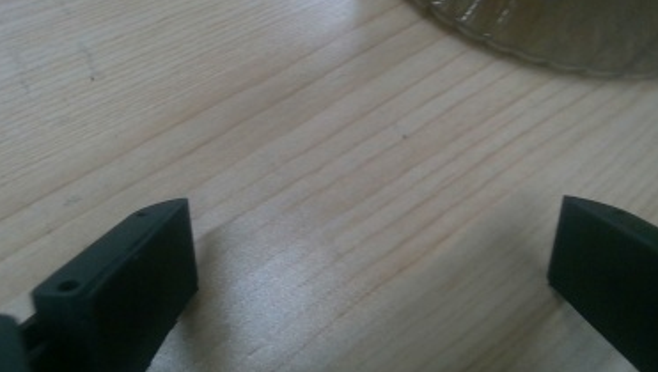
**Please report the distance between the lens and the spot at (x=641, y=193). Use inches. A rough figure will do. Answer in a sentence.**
The spot at (x=641, y=193) is at a depth of 4 inches.

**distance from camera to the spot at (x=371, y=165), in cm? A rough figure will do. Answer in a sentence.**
The camera sees the spot at (x=371, y=165) at a depth of 11 centimeters.

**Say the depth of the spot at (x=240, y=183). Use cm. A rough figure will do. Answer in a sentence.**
In this image, the depth of the spot at (x=240, y=183) is roughly 11 centimeters.

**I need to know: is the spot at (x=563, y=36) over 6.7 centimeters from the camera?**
yes

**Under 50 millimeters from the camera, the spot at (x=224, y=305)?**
no

